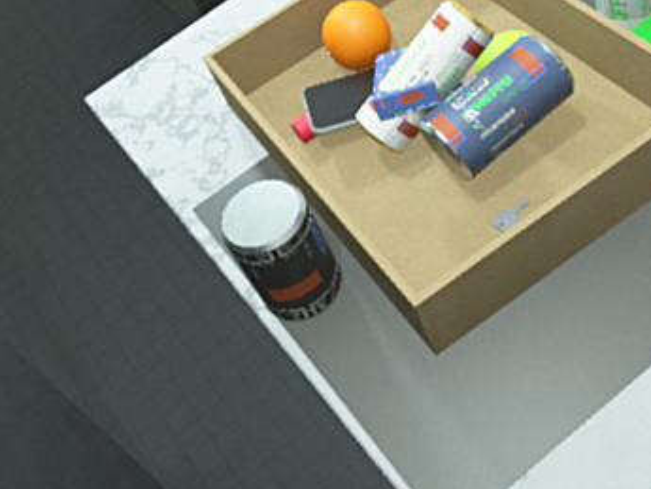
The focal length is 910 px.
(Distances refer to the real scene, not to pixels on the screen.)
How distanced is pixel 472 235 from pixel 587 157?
0.125m

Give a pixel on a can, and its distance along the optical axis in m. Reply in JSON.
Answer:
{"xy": [282, 250], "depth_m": 0.715}

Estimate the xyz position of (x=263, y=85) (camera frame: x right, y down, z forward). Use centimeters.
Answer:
(-6.9, -17.4, 98.7)

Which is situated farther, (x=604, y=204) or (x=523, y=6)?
(x=523, y=6)

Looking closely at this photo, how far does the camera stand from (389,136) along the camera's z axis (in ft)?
2.539

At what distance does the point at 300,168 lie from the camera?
31.29 inches

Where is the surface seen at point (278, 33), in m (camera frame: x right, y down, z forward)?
(-0.051, -0.226, 0.953)

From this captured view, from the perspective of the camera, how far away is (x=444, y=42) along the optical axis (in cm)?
74.4

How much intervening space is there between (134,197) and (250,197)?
54.38 inches

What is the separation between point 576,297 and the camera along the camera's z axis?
0.729m

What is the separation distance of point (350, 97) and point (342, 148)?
0.051 metres

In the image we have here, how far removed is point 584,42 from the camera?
33.01 inches

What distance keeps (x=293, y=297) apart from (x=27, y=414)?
19.07 inches

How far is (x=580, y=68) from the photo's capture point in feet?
2.827

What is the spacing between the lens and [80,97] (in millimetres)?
2360

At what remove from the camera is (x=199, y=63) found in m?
1.050
